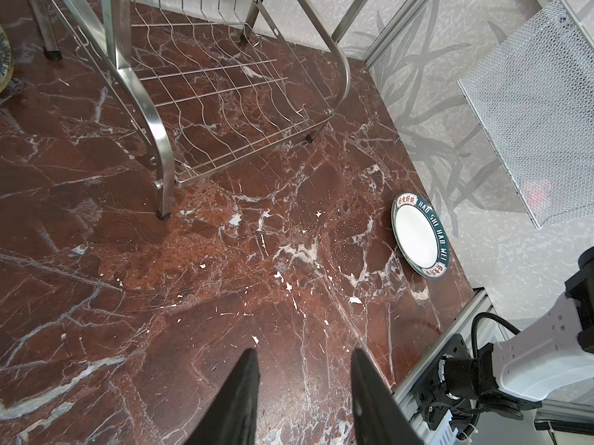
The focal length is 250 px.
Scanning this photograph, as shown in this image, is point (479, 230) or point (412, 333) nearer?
point (412, 333)

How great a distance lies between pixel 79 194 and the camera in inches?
11.54

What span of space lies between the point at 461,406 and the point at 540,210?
1.293 feet

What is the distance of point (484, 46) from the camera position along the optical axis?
1.880 feet

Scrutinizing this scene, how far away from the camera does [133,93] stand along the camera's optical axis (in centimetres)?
20.2

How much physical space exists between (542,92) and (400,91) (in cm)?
34.3

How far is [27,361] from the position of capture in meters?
0.23

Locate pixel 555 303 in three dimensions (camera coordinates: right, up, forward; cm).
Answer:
(30.3, -8.9, 27.7)

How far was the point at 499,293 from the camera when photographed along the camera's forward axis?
2.134ft

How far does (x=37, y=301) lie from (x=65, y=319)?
0.03 metres

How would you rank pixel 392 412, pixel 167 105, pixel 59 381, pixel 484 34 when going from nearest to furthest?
pixel 392 412, pixel 59 381, pixel 167 105, pixel 484 34

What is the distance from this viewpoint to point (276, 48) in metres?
0.56

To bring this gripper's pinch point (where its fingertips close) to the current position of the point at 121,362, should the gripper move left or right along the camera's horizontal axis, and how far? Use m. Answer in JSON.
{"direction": "left", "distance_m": 0.181}

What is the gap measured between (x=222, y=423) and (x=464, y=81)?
695mm

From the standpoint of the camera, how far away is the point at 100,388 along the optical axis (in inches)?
9.83

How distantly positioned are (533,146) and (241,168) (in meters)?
0.60

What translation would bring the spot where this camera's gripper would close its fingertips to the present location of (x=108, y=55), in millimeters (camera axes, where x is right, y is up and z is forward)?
(-149, 171, 105)

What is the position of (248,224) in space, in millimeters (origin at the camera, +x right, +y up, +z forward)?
(-73, -3, 385)

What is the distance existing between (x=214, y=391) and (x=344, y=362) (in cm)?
19.5

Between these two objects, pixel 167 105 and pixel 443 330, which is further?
pixel 443 330

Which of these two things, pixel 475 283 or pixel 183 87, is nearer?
pixel 183 87

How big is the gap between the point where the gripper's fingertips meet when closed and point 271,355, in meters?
0.27

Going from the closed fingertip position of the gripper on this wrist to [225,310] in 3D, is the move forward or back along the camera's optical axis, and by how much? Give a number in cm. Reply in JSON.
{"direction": "forward", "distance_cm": 23.4}

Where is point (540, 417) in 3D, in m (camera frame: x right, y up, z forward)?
(0.609, -0.456, 0.595)

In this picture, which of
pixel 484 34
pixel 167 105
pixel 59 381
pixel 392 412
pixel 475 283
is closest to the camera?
pixel 392 412

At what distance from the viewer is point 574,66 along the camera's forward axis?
1.477ft

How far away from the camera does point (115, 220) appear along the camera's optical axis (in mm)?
301
